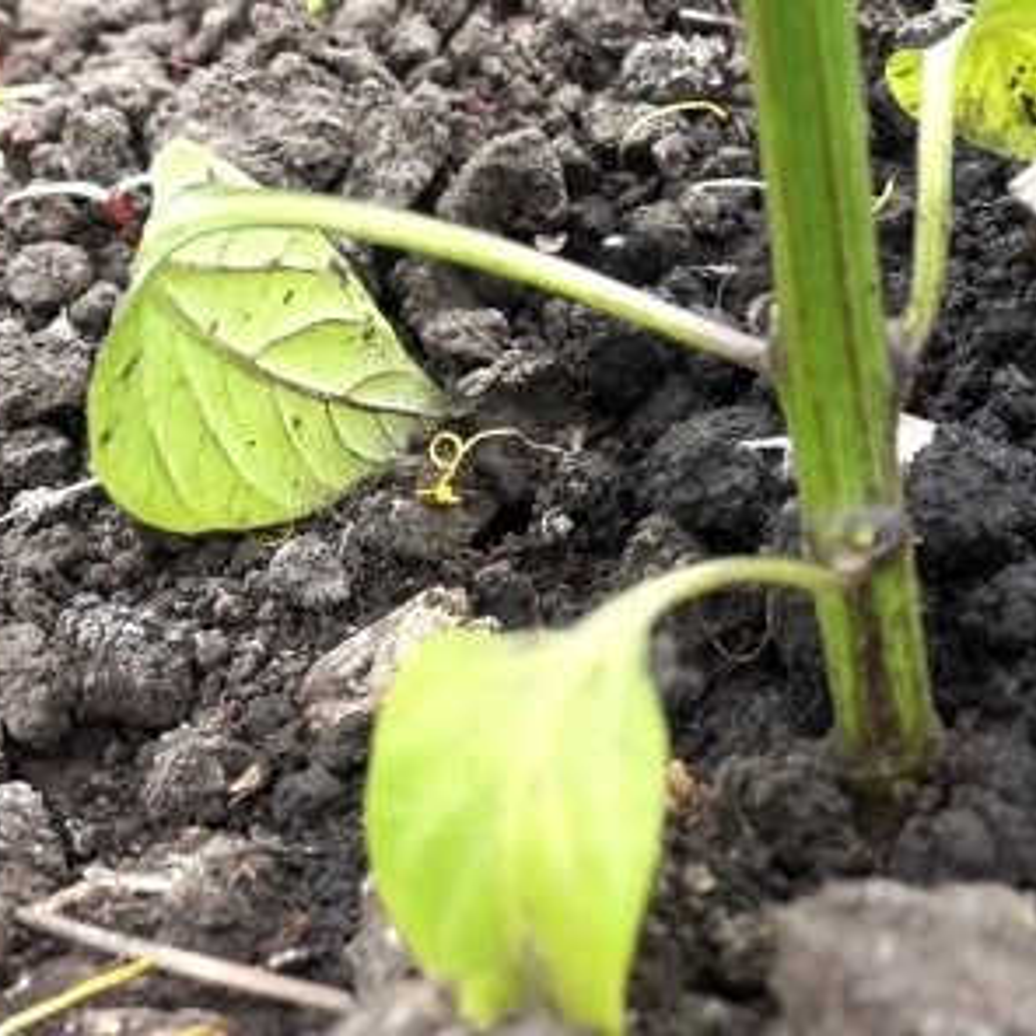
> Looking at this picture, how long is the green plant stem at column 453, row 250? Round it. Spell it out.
three centimetres
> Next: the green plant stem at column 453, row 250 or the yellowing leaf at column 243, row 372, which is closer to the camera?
the green plant stem
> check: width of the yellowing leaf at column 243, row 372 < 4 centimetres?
yes
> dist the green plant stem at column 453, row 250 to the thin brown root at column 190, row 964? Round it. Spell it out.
five centimetres
